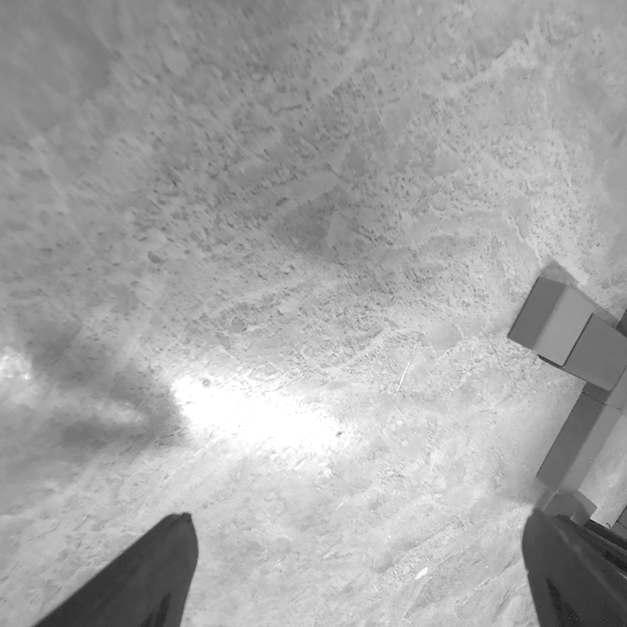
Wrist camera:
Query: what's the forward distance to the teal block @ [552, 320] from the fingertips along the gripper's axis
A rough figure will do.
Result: 76 millimetres
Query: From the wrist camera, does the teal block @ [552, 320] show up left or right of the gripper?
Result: right
